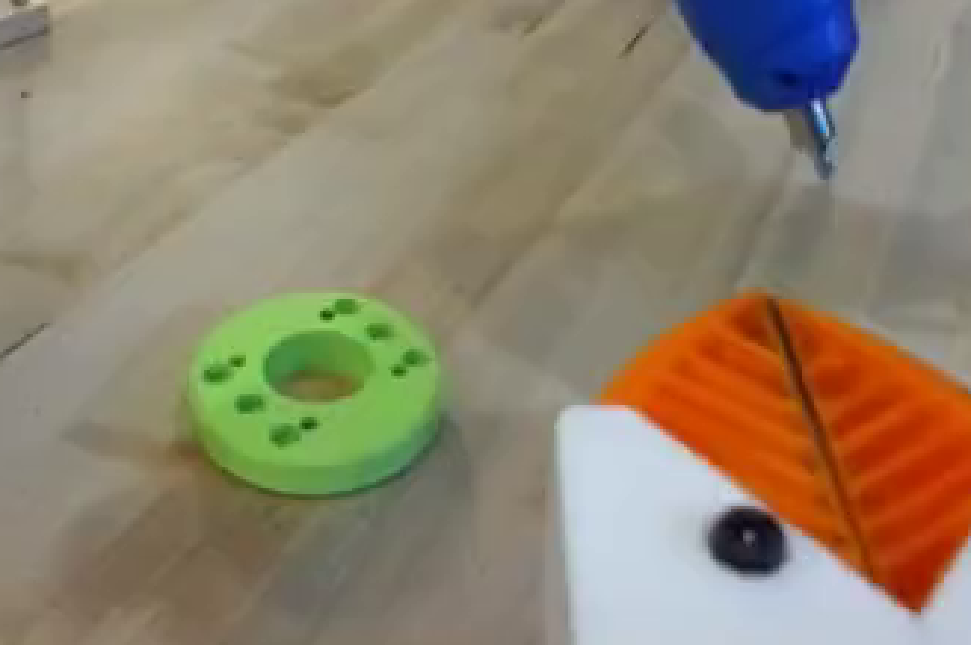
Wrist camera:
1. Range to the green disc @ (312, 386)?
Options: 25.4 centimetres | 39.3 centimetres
39.3 centimetres
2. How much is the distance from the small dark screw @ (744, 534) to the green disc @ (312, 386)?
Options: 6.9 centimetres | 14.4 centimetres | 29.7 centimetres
29.7 centimetres
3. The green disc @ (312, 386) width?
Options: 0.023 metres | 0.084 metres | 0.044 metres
0.084 metres
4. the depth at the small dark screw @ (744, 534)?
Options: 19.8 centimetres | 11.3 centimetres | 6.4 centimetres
11.3 centimetres
